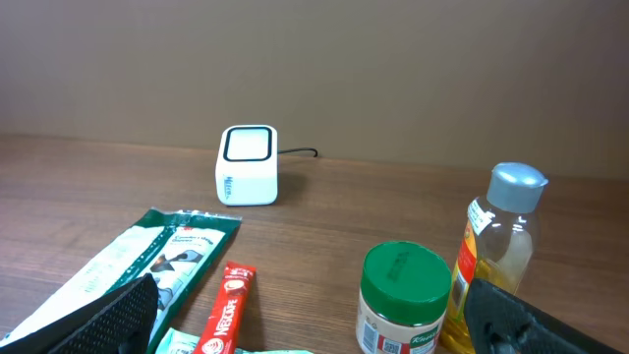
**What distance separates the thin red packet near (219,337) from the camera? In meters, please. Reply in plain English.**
The distance from the camera to the thin red packet near (219,337) is 0.239 meters.

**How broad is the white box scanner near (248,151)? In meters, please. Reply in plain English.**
For the white box scanner near (248,151), the width is 0.088 meters.

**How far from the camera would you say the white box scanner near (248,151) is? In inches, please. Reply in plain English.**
The z-distance from the camera to the white box scanner near (248,151) is 18.8 inches.

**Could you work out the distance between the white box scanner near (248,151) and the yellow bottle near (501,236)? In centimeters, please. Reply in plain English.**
The vector from the white box scanner near (248,151) to the yellow bottle near (501,236) has a length of 35.2 centimeters.

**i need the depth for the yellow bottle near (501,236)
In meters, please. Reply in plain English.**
The distance between the lens and the yellow bottle near (501,236) is 0.223 meters.

